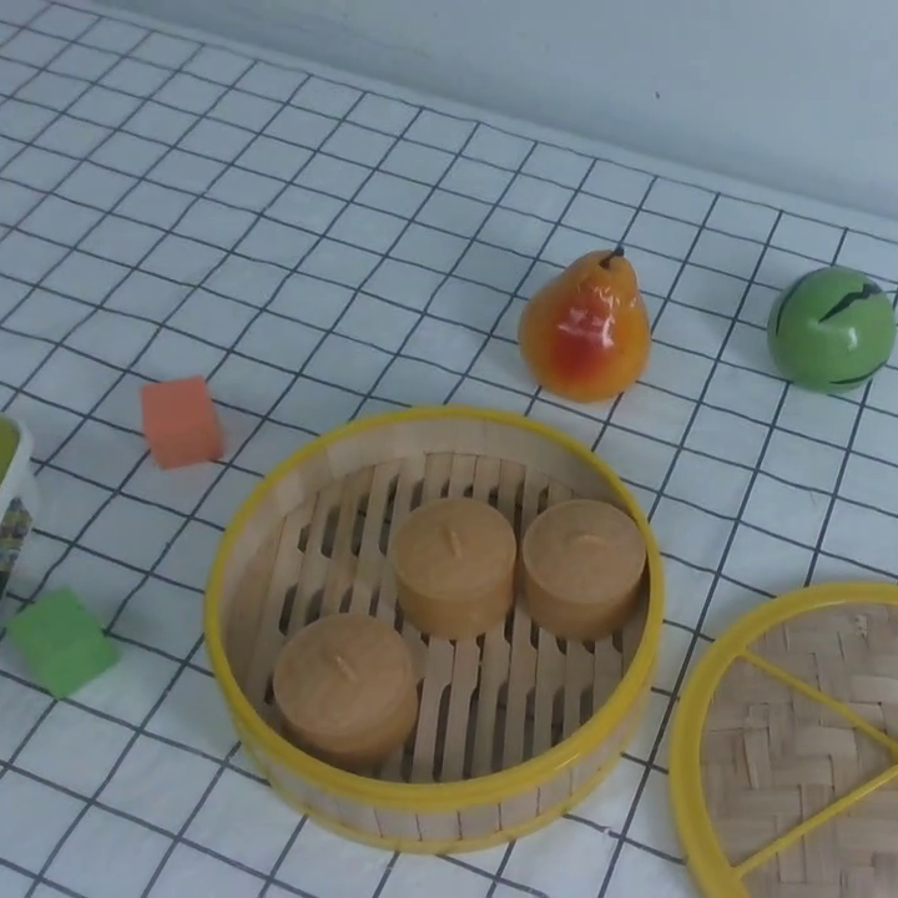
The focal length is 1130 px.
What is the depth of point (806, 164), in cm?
84.3
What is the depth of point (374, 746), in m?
0.52
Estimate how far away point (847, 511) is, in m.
0.66
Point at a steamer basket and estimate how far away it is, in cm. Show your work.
Pixel: (535, 696)
Endpoints: (433, 408), (433, 852)
Size in pixels = 852 - 408 = 444 px
True size ≈ 23.2 cm
Depth = focal length * true size / size in pixels = 1130 * 23.2 / 444 = 59.0 cm
